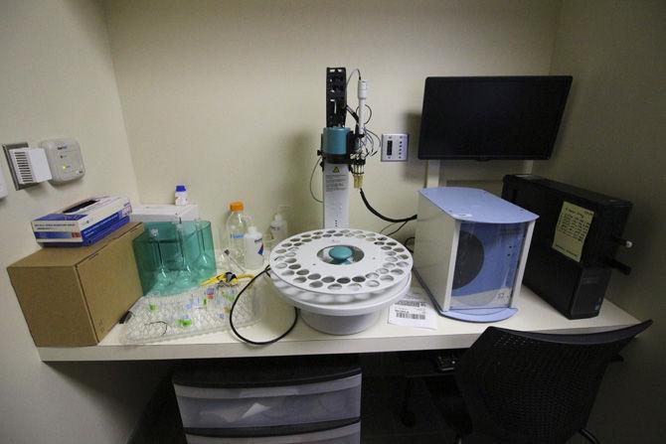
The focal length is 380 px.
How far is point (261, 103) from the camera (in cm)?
134.0
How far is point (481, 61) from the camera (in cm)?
134.3
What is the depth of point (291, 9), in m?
1.26
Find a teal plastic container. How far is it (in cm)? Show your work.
Location: (174, 256)
Edges: (139, 273), (212, 238)
Size in the image = sqrt((212 - 139)**2 + (273 - 238)**2) = 81 px
Actual size ~ 26.6 cm
Depth = focal length * actual size / size in the image = 380 * 26.6 / 81 = 124.8 cm
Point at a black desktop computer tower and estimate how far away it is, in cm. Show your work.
Location: (570, 241)
Edges: (549, 180), (593, 316)
Size in the image = sqrt((593 - 549)**2 + (316 - 180)**2) = 143 px
Actual size ~ 39.8 cm
Depth = focal length * actual size / size in the image = 380 * 39.8 / 143 = 105.8 cm
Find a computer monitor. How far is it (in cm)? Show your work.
Location: (492, 117)
Edges: (420, 125), (564, 107)
Size in the image = sqrt((564 - 420)**2 + (125 - 107)**2) = 145 px
Actual size ~ 48.4 cm
Depth = focal length * actual size / size in the image = 380 * 48.4 / 145 = 126.8 cm
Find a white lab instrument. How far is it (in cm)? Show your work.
Location: (342, 145)
Edges: (338, 226), (344, 70)
Size in the image = sqrt((344 - 338)**2 + (226 - 70)**2) = 156 px
Actual size ~ 48.3 cm
Depth = focal length * actual size / size in the image = 380 * 48.3 / 156 = 117.7 cm
